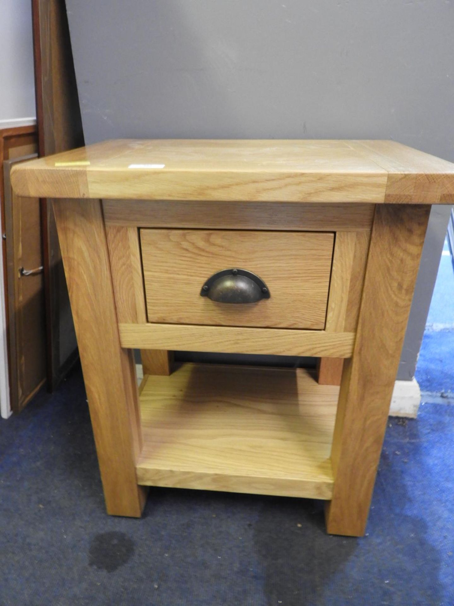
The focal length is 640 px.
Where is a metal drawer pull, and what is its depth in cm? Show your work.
Pixel: (235, 287)
Edge pixels: (202, 286), (267, 288)
Apparent size = √((267 - 202)² + (288 - 286)²) = 65 px
True size ≈ 9.1 cm
Depth = focal length · true size / apparent size = 640 · 9.1 / 65 = 89.6 cm
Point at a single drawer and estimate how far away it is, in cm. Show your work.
Pixel: (236, 251)
Edge pixels: (144, 272), (329, 278)
Apparent size = √((329 - 144)² + (278 - 272)²) = 185 px
True size ≈ 26.0 cm
Depth = focal length · true size / apparent size = 640 · 26.0 / 185 = 89.9 cm
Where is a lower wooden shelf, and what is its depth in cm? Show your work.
Pixel: (238, 431)
Edge pixels: (142, 425), (331, 436)
Apparent size = √((331 - 142)² + (436 - 425)²) = 189 px
True size ≈ 33.9 cm
Depth = focal length · true size / apparent size = 640 · 33.9 / 189 = 114.8 cm
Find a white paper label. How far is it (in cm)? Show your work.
Pixel: (146, 166)
Edge pixels: (128, 166), (165, 165)
Apparent size = √((165 - 128)² + (166 - 165)²) = 37 px
True size ≈ 4.8 cm
Depth = focal length · true size / apparent size = 640 · 4.8 / 37 = 83.0 cm
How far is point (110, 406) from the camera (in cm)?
99.3
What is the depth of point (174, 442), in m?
1.108
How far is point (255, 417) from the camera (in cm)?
117.9
